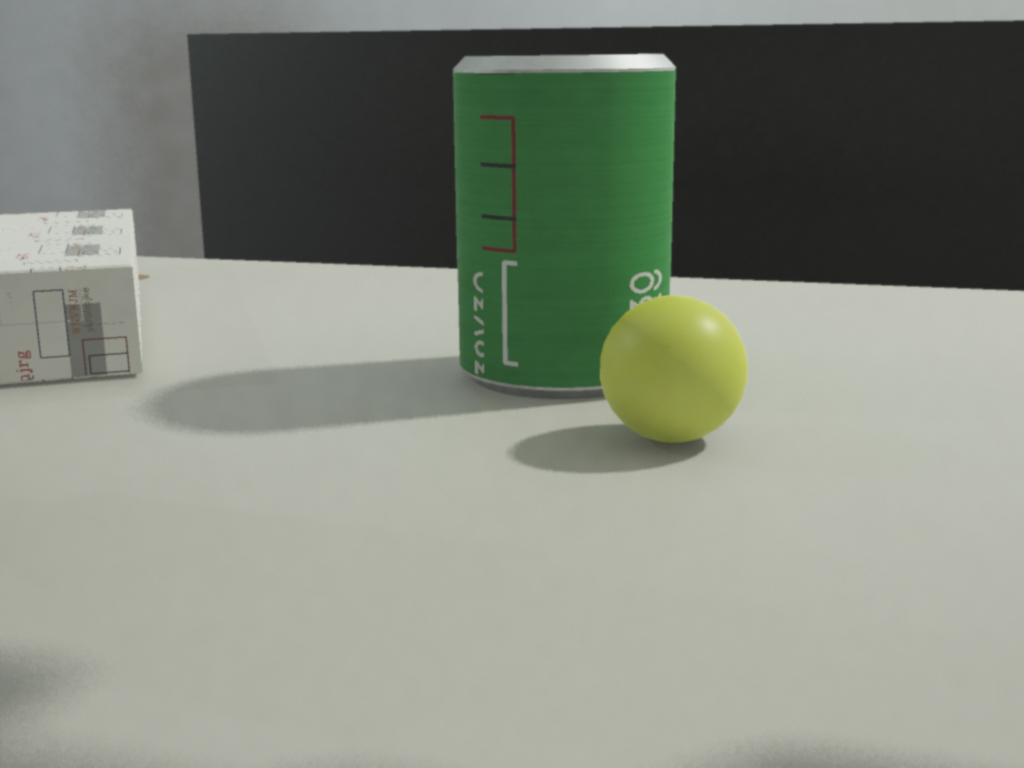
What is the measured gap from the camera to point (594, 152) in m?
0.38

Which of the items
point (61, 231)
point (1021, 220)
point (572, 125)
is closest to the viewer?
point (572, 125)

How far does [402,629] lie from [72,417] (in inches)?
7.53

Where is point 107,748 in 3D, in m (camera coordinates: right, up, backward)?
(-0.067, -0.060, -0.200)

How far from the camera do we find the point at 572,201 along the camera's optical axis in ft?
1.24

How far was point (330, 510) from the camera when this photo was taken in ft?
1.00

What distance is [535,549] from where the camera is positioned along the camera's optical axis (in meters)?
0.28

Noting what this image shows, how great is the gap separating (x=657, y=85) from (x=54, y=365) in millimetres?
228

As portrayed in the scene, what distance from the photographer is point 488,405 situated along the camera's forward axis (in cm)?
39.4

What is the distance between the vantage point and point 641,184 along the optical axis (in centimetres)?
38.6

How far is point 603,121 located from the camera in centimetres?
37.5

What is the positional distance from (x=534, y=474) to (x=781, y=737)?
5.42 inches

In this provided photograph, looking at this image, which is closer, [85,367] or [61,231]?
[85,367]

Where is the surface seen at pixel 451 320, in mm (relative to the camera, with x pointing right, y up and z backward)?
(-26, 27, -522)

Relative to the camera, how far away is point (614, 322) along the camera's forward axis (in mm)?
393

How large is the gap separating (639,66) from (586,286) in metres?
0.07

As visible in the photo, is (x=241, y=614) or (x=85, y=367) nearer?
(x=241, y=614)
